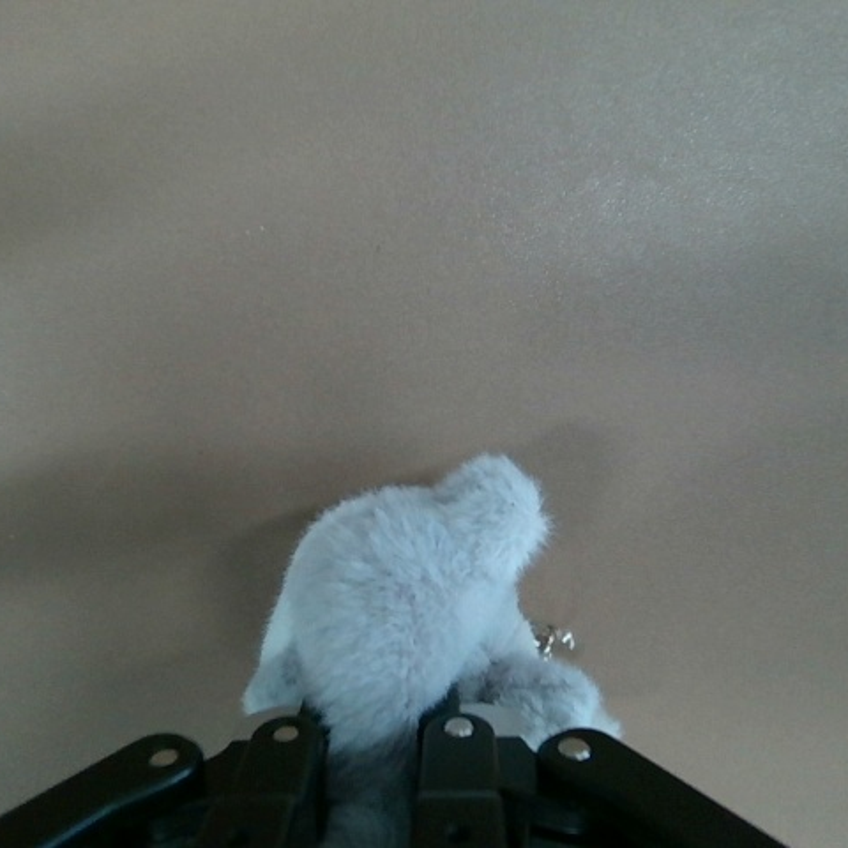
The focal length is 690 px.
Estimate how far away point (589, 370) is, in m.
0.205
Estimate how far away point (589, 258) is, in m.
0.201
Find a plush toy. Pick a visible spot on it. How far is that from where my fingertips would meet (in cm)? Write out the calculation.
Where the fingertips would meet: pixel (388, 675), depth ≈ 16.4 cm
Plush toy: pixel (396, 613), depth ≈ 12.4 cm
Forward = object depth - fingertip depth = 12.4 - 16.4 = -4.0 cm
Right of the fingertips ≈ 0.4 cm
Down from the fingertips ≈ -2.6 cm
Distance = √(forward² + right² + down²) = √((-4.0)² + 0.4² + (-2.6)²) = 4.8 cm
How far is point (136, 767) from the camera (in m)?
0.106
